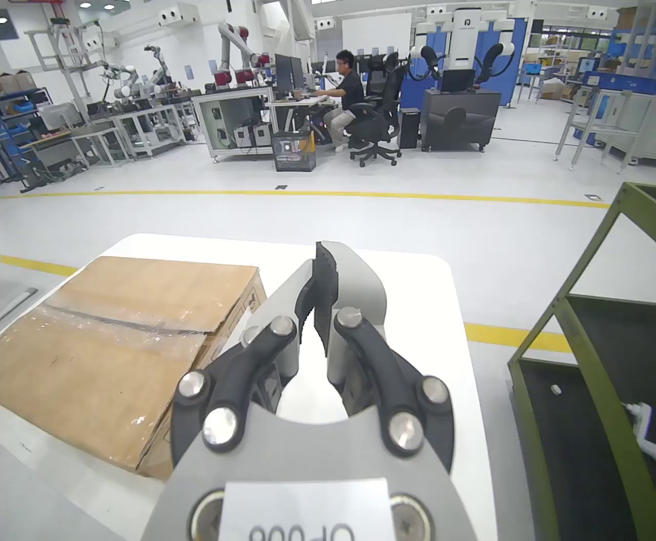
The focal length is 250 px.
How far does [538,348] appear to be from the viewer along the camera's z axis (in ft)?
3.243

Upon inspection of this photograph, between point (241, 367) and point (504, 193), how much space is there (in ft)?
9.027

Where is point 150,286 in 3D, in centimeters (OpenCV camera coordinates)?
(-24.0, 3.9, 33.8)

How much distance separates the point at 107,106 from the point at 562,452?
629.2 cm

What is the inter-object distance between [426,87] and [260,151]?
2.475m

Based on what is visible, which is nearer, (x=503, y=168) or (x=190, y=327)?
(x=190, y=327)

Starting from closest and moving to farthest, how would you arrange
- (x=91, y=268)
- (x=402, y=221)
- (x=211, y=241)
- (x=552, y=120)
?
(x=91, y=268)
(x=211, y=241)
(x=402, y=221)
(x=552, y=120)

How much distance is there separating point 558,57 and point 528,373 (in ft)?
26.529

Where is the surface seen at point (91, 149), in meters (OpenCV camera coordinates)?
(-4.027, -1.897, 4.043)

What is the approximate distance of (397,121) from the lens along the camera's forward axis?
2.889 metres

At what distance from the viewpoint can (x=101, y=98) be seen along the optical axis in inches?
160.55

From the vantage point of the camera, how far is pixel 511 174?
8.163ft

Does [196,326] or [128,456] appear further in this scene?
[196,326]

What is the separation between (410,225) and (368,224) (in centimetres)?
31.3

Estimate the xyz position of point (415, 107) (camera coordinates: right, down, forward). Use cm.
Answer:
(135.2, -218.5, 346.5)

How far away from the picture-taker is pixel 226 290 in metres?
0.320

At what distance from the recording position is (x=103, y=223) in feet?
7.475

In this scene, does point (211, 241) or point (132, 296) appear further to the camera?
point (211, 241)

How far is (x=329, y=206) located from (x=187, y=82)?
228.42 inches

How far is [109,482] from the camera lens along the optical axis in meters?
0.283

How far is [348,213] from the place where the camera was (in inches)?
81.12

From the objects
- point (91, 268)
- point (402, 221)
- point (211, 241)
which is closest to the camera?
point (91, 268)

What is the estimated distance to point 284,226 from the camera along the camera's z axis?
1.976 m
